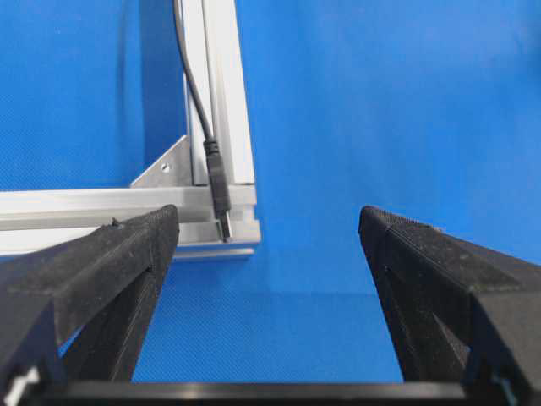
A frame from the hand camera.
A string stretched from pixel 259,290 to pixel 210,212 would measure 5 cm.
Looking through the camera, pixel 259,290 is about 28 cm away.
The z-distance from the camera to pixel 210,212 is 27 cm.
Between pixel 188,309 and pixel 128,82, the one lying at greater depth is pixel 128,82.
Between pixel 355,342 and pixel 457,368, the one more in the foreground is pixel 457,368.
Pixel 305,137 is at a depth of 33 cm.
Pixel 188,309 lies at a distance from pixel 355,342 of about 9 cm.
